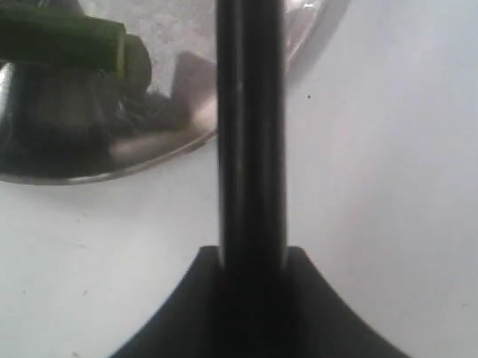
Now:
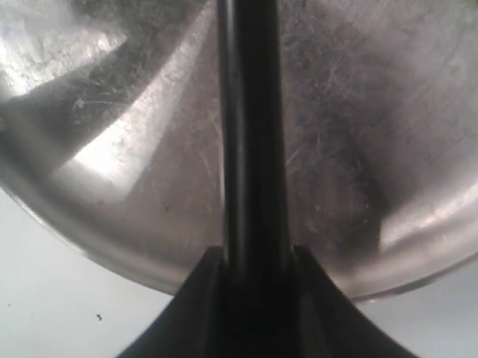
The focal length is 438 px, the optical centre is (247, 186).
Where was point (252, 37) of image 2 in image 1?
out of view
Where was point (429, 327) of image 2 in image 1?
[205, 179]
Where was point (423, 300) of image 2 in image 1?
[199, 156]
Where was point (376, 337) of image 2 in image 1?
on the gripper
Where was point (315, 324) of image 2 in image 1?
on the gripper
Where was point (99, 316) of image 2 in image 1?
out of view
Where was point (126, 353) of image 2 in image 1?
on the gripper
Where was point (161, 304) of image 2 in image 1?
out of view
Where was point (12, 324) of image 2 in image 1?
out of view
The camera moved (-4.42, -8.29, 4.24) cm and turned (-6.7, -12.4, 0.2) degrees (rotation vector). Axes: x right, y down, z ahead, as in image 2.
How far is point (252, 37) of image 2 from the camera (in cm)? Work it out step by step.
Same point in image 1: out of view, so can't triangulate
Depth ≈ 10.3 cm
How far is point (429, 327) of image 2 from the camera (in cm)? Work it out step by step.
Same point in image 1: (205, 179)
Lens distortion: small
Corrected for the turn = (205, 179) rotated by (6.7, 12.4, -0.2) degrees = (300, 127)
Disparity in y = 127 - 327 = -200 px
Pixels from centre = 127 - 186 = -59 px
Depth = (focal length * move down - pixels from centre * move ahead) / disparity = (438 * (-8.29) - (-59) * 4.24) / (-200) = (-3631.02 - (-250.16)) / (-200) = -3380.86 / (-200) = 16.9 cm
